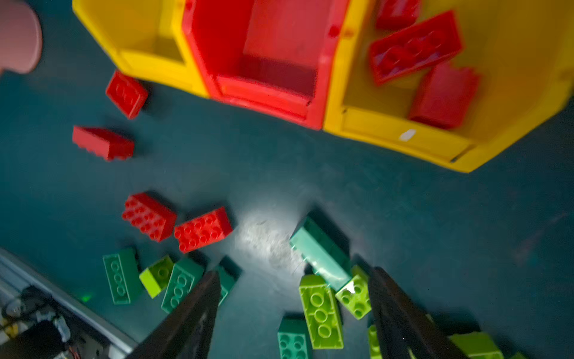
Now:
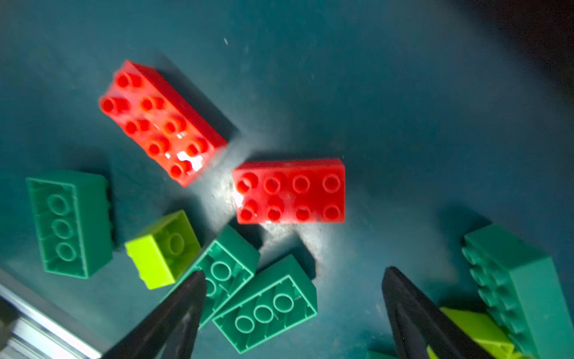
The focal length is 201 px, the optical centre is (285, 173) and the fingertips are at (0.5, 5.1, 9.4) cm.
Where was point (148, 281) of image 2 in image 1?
[150, 294]
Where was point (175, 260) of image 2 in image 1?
[163, 280]
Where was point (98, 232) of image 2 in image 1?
[133, 277]
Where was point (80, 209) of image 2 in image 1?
[122, 266]
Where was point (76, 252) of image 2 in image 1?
[124, 289]
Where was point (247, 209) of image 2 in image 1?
[181, 244]
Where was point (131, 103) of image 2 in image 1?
[132, 212]
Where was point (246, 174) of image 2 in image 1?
[178, 227]
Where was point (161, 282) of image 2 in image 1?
[155, 292]
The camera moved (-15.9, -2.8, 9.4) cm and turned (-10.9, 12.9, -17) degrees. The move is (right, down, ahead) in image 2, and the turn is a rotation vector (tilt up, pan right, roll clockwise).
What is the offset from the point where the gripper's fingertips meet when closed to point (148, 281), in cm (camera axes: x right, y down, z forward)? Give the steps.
Match in image 1: (150, 294)
Lens distortion: small
Corrected for the turn = (150, 294) rotated by (10.9, -12.9, 17) degrees = (57, 211)
Disparity in x = 57 - 148 = -91 px
Pixels from centre = 57 - 285 = -228 px
Depth = (focal length · move right - pixels from centre · move ahead) / disparity = (201 · (-15.9) - (-228) · 9.4) / (-91) = (-3195.9 - (-2143.2)) / (-91) = -1052.7 / (-91) = 11.6 cm
Right of the camera ≈ -7.9 cm
Down from the camera ≈ 5.8 cm
From the fingertips = (right, down, depth) - fingertips = (-7.9, 5.8, 11.6) - (0.5, 5.1, 9.4) = (-8.4, 0.7, 2.2) cm
Is that point where the fingertips would close? no
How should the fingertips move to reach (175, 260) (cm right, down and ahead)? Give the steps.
Match in image 1: (163, 280)
Lens distortion: small
Corrected for the turn = (163, 280) rotated by (10.9, -12.9, 17) degrees = (77, 200)
Disparity in x = 77 - 175 = -98 px
Pixels from centre = 77 - 285 = -208 px
Depth = (focal length · move right - pixels from centre · move ahead) / disparity = (201 · (-15.9) - (-208) · 9.4) / (-98) = (-3195.9 - (-1955.2)) / (-98) = -1240.7 / (-98) = 12.7 cm
Right of the camera ≈ -6.9 cm
Down from the camera ≈ 5.1 cm
From the fingertips = (right, down, depth) - fingertips = (-6.9, 5.1, 12.7) - (0.5, 5.1, 9.4) = (-7.4, 0.0, 3.3) cm
Is that point where the fingertips would close? no
